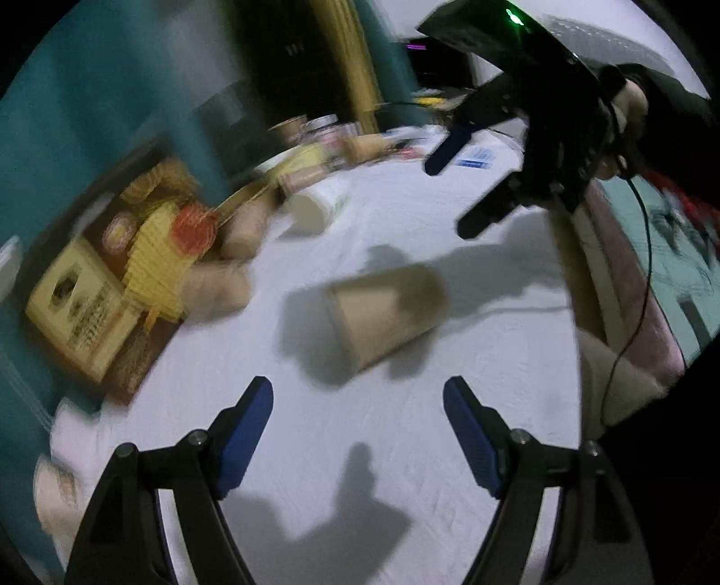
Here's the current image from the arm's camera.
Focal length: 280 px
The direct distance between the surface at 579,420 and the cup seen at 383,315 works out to 16.9 centimeters.
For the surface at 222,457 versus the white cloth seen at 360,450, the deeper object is the white cloth seen at 360,450.
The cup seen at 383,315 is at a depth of 19.5 centimeters.
